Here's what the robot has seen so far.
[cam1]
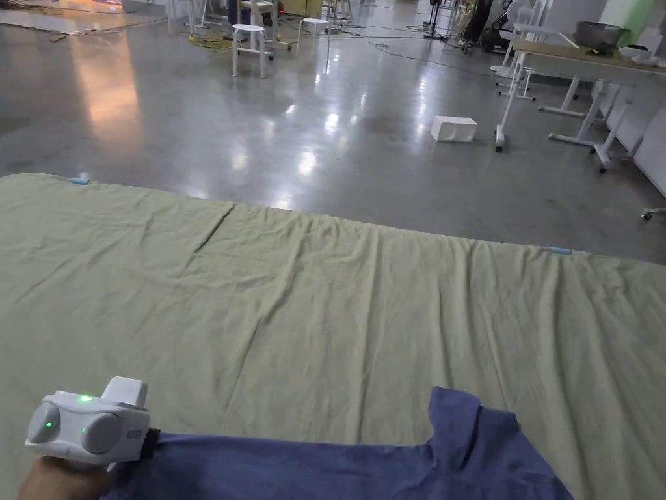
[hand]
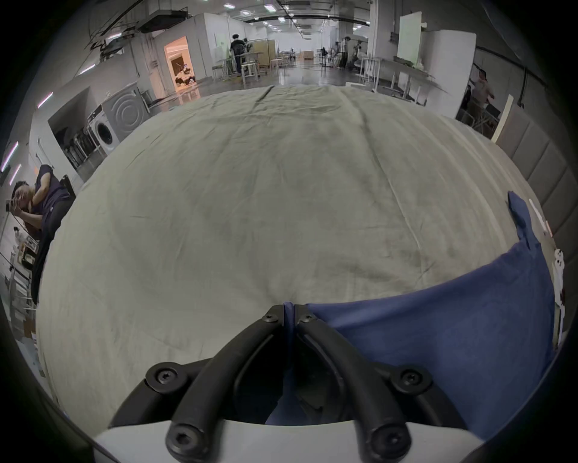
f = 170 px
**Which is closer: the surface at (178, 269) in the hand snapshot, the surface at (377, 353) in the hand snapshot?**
The surface at (377, 353) in the hand snapshot.

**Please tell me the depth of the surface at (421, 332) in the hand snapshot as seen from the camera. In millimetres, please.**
89 mm.

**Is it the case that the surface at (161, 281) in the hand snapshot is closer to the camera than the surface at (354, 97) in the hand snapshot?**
Yep.

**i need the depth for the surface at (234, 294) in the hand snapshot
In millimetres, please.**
115 mm.

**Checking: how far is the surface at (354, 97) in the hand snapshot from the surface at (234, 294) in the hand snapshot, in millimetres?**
563 mm.

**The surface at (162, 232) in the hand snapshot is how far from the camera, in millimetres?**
148 mm.

